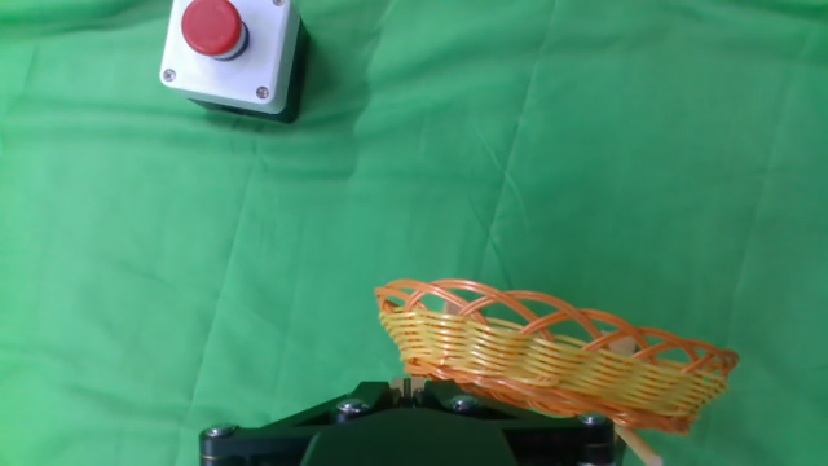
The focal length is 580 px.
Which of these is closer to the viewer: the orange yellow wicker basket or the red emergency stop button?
Between the orange yellow wicker basket and the red emergency stop button, the one more in the foreground is the orange yellow wicker basket.
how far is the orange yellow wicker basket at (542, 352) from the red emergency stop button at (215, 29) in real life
Going straight from the red emergency stop button at (215, 29) to the orange yellow wicker basket at (542, 352) covers 0.253 m.
